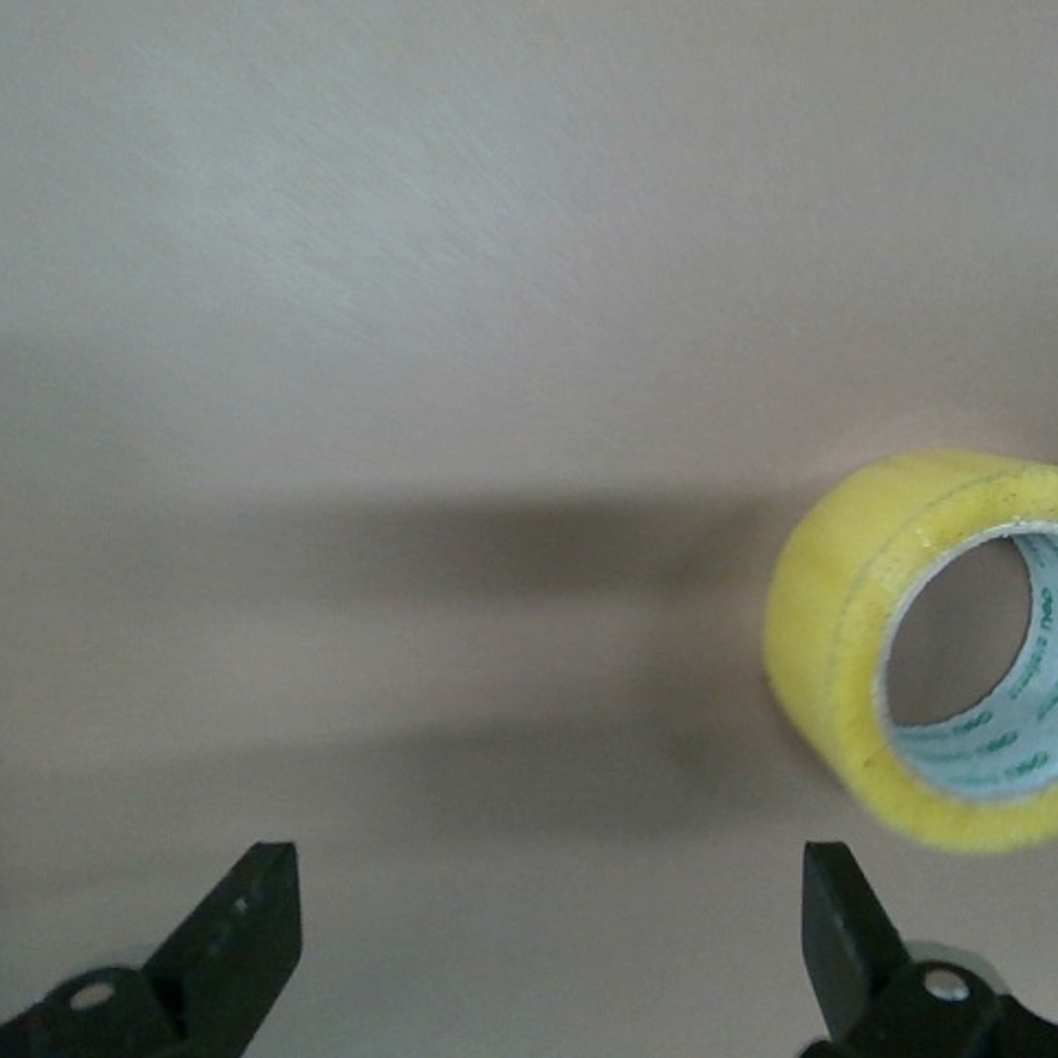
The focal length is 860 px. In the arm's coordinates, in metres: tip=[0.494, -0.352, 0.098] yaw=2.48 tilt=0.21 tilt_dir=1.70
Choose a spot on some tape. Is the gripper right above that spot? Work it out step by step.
Tape: pixel (999, 776)
Going straight down, the gripper lands at: (523, 677)
Gap right in the picture ≈ 0.136 m
Gap up in the picture ≈ -0.030 m
Picture right, in the arm's axes = (cos(yaw), sin(yaw)) = (cos(2.48), sin(2.48)) = (-0.789, 0.614)
Picture up, in the arm's axes = (-sin(yaw), cos(yaw)) = (-0.614, -0.789)
Move = gap right × picture right + gap up × picture up = 0.136 × (-0.789, 0.614) + (-0.030) × (-0.614, -0.789) = (-0.089, 0.107) m
Target = tip + move = (0.494, -0.352) + (-0.089, 0.107) = (0.405, -0.245) m
Length of the move = √((-0.089)² + 0.107²) = 0.139 m
Lined up (within 0.02 m)? 0.139 ≥ 0.02, so no
